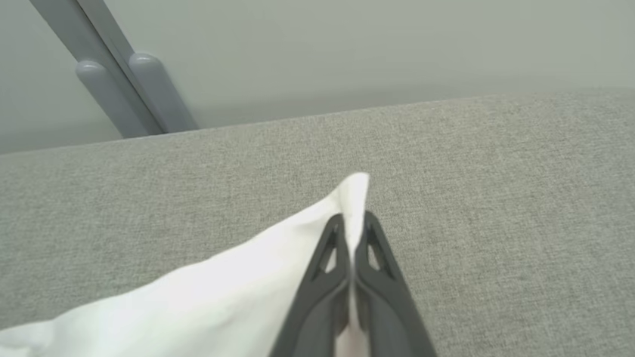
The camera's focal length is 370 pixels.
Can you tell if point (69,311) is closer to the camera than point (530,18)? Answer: Yes.
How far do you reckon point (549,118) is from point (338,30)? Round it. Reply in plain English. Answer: It's about 29cm.
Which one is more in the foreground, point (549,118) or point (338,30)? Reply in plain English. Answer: Point (549,118), it seems.
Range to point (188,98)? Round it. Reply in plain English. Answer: Roughly 55cm from the viewpoint.
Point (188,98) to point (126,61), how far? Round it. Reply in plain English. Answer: It's about 9cm.
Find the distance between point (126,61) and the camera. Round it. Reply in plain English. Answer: Maybe 49cm.
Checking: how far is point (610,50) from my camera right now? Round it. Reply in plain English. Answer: 52cm from the camera.
